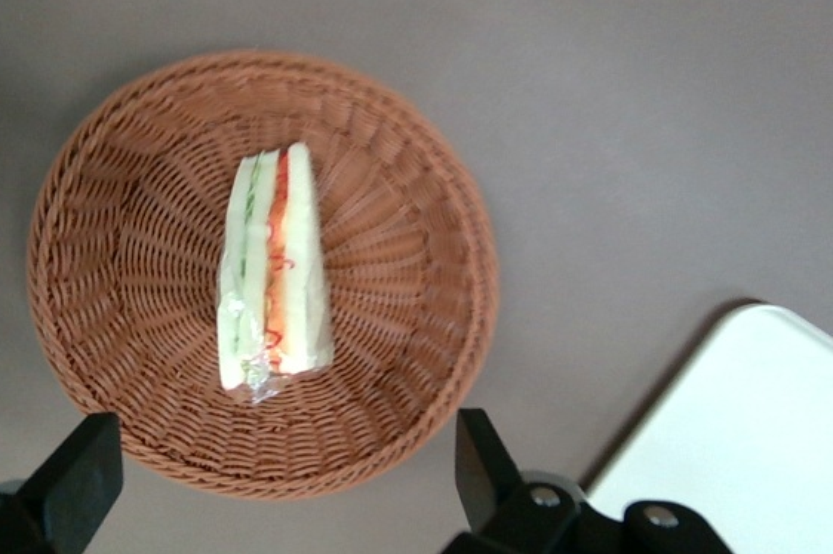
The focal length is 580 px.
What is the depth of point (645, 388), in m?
0.43
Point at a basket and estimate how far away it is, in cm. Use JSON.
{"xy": [455, 267], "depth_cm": 37.1}
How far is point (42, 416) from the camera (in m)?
0.43
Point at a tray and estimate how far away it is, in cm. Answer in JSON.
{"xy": [758, 459], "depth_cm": 44.1}
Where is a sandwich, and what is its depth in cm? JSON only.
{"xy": [273, 274], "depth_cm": 32.3}
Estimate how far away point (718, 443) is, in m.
0.44
